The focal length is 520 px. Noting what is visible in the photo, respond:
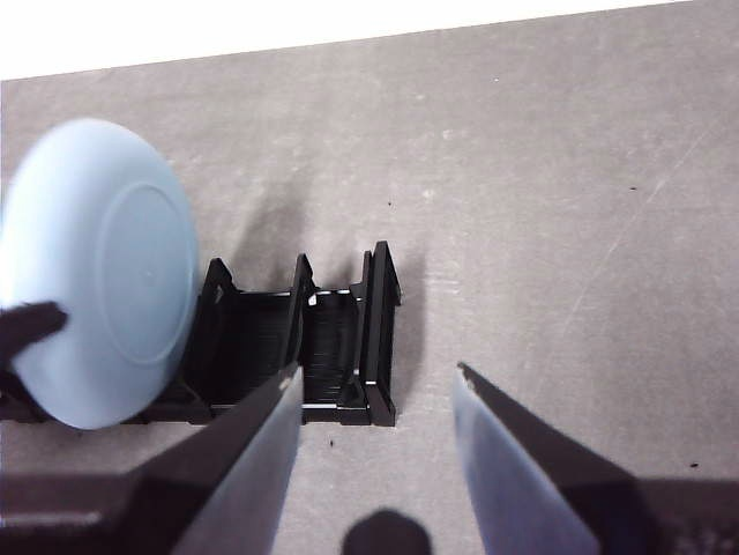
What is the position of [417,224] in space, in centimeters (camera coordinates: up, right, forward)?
(4.9, 3.7, 49.3)

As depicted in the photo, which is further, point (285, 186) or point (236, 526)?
point (285, 186)

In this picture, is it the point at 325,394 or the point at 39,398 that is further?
the point at 325,394

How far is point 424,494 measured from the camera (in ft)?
1.188

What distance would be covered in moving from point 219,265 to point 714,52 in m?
0.548

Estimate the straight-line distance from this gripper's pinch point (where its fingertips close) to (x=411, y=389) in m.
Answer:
0.290

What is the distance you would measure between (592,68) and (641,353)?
1.101 ft

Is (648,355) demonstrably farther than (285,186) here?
No

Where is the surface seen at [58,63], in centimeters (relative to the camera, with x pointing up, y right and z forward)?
(30.5, -45.8, 74.6)

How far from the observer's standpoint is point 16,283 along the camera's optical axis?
0.819ft

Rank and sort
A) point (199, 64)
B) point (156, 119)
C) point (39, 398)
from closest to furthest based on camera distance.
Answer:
point (39, 398) < point (156, 119) < point (199, 64)

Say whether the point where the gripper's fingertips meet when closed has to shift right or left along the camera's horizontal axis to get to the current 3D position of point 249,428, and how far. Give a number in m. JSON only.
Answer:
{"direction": "left", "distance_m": 0.024}

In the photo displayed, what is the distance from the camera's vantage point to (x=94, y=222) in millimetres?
281

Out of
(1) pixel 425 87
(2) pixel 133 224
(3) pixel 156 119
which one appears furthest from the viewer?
(3) pixel 156 119

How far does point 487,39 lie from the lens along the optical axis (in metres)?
0.628

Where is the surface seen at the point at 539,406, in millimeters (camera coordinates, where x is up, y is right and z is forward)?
(-95, 117, 381)

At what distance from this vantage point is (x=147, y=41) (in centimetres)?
70.8

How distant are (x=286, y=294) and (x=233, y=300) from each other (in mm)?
47

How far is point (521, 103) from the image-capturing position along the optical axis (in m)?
0.556

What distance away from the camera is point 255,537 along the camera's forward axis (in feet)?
0.311

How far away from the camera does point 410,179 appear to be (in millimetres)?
525

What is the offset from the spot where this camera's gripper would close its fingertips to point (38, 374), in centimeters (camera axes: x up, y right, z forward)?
(-1.9, -17.0, 13.6)

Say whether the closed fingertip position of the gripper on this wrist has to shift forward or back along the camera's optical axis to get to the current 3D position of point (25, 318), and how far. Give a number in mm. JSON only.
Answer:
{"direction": "forward", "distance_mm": 126}

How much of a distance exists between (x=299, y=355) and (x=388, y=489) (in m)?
0.126

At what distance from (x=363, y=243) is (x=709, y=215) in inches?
11.78

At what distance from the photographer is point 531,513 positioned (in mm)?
84

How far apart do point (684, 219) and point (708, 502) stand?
1.496 ft
